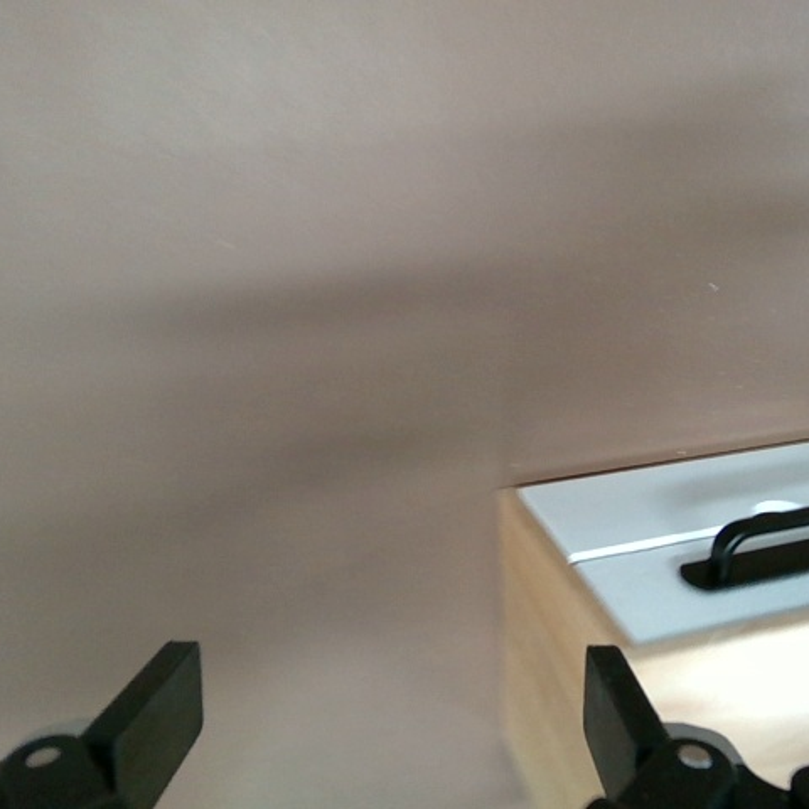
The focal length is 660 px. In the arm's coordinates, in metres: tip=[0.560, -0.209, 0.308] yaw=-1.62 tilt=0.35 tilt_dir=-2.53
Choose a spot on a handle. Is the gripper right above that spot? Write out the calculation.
Handle: at (737, 531)
Where the gripper would land: (320, 346)
Error right in the picture: about 0.223 m
Error up in the picture: about -0.086 m
Picture right, in the arm's axes = (cos(yaw), sin(yaw)) = (cos(-1.62), sin(-1.62)) = (-0.049, -0.999)
Picture up, in the arm's axes = (-sin(yaw), cos(yaw)) = (0.999, -0.049)
Move = error right * picture right + error up * picture up = 0.223 * (-0.049, -0.999) + (-0.086) * (0.999, -0.049) = (-0.097, -0.219) m
New position = tip + move = (0.560, -0.209) + (-0.097, -0.219) = (0.463, -0.428) m
Distance to move = sqrt((-0.097)^2 + (-0.219)^2) = 0.240 m
Lined up (within 0.02 m)? 0.240 >= 0.02, so no
